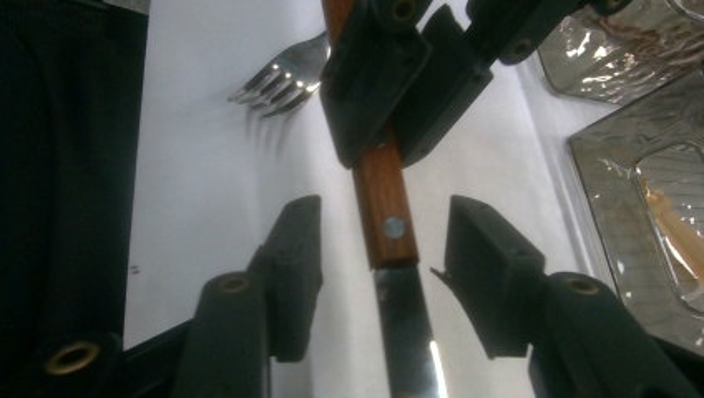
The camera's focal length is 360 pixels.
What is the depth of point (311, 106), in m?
0.168
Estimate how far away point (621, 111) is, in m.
0.205
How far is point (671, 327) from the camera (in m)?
0.180
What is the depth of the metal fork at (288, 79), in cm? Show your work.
Real span ≈ 2.5 cm
Opposite edges: (271, 60), (306, 100)
Span in the image = √((306 - 271)² + (100 - 60)²) = 53 px
Distance from the camera = focal length × real span / span in the image = 360 × 2.5 / 53 = 17.0 cm
